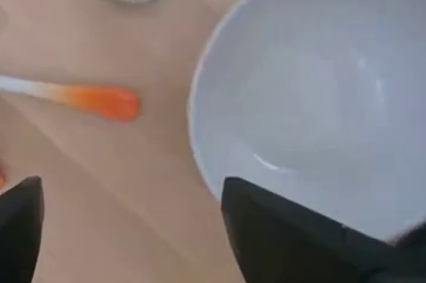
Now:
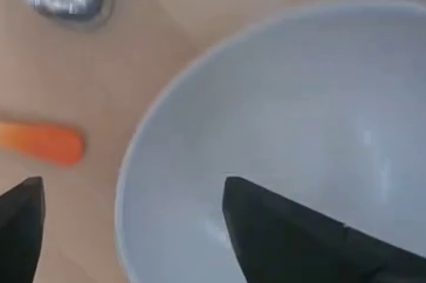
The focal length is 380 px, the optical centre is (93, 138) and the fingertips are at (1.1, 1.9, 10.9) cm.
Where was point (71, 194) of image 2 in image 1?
[129, 148]
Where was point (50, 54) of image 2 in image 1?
[113, 28]
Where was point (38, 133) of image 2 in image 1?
[100, 93]
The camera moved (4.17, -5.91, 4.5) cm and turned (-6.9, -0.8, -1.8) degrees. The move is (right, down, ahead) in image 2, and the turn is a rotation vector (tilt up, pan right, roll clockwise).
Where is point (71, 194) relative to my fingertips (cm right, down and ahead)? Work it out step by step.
In image 1: (129, 148)
Lens distortion: small
With the camera's turn undone = (129, 148) rotated by (6.9, 0.8, 1.8) degrees = (135, 103)
Parallax in y = 103 - 194 = -91 px
Pixels from centre = 103 - 138 = -35 px
Depth = (focal length × move down - pixels from centre × move ahead) / parallax = (380 × (-5.91) - (-35) × 4.5) / (-91) = (-2245.8 - (-157.5)) / (-91) = -2088.3 / (-91) = 22.9 cm
Right of the camera = (x - centre x) × depth / focal length = (71 - 93) × 22.9 / 380 = -1.3 cm
Down from the camera = (y - centre y) × depth / focal length = (194 - 138) × 22.9 / 380 = 3.4 cm
Offset = (right, down, depth) - fingertips = (-1.3, 3.4, 22.9) - (1.1, 1.9, 10.9) = (-2.4, 1.5, 12.0) cm
Between the fingers? no
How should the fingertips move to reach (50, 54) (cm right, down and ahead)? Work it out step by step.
In image 1: (113, 28)
Lens distortion: small
With the camera's turn undone = (113, 28) rotated by (6.9, 0.8, 1.8) degrees = (124, -23)
Parallax in y = -23 - 54 = -77 px
Pixels from centre = -23 - 138 = -161 px
Depth = (focal length × move down - pixels from centre × move ahead) / parallax = (380 × (-5.91) - (-161) × 4.5) / (-77) = (-2245.8 - (-724.5)) / (-77) = -1521.3 / (-77) = 19.8 cm
Right of the camera = (x - centre x) × depth / focal length = (50 - 93) × 19.8 / 380 = -2.2 cm
Down from the camera = (y - centre y) × depth / focal length = (54 - 138) × 19.8 / 380 = -4.4 cm
Offset = (right, down, depth) - fingertips = (-2.2, -4.4, 19.8) - (1.1, 1.9, 10.9) = (-3.3, -6.3, 8.9) cm
Between the fingers? no
